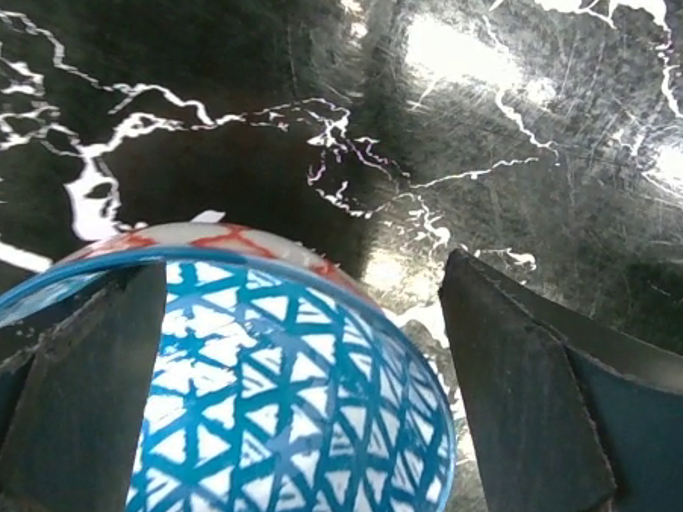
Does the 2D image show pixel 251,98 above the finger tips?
yes

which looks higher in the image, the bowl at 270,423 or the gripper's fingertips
the gripper's fingertips

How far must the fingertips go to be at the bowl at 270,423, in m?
0.071

